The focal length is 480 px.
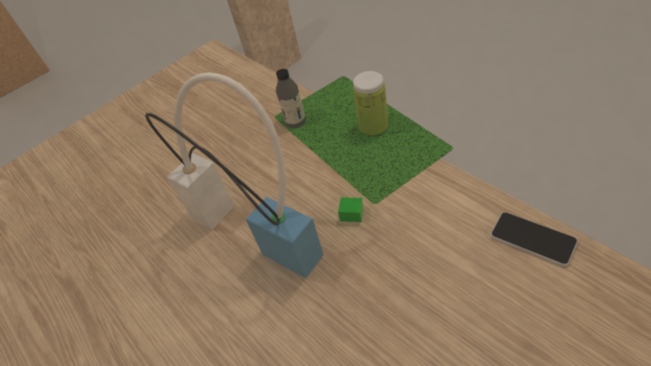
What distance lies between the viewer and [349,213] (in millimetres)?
976

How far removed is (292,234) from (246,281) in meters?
0.173

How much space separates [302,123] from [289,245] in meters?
0.459

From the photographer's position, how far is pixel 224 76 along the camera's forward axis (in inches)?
29.65

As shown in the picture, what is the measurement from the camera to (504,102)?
6.674 ft

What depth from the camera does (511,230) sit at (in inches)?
35.90

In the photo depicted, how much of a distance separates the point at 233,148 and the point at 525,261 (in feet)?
2.391

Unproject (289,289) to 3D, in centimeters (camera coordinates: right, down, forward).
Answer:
(-6.9, 20.5, 91.6)

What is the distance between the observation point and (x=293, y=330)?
859 millimetres

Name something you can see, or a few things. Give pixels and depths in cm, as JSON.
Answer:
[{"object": "phone", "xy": [535, 239], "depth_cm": 89.1}, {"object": "block", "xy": [351, 209], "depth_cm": 97.9}, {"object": "jar", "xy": [370, 102], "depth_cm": 107.9}, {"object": "bottle", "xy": [289, 100], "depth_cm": 115.9}]

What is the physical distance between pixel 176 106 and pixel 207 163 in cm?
17.3

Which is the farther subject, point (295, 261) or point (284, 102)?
point (284, 102)

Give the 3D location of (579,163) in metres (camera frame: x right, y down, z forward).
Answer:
(0.936, -0.074, 1.756)

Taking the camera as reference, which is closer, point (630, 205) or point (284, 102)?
point (284, 102)

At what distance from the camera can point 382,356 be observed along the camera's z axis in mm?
802

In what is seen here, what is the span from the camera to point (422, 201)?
1003 millimetres

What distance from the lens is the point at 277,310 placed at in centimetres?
89.1

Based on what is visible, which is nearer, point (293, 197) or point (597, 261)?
point (597, 261)
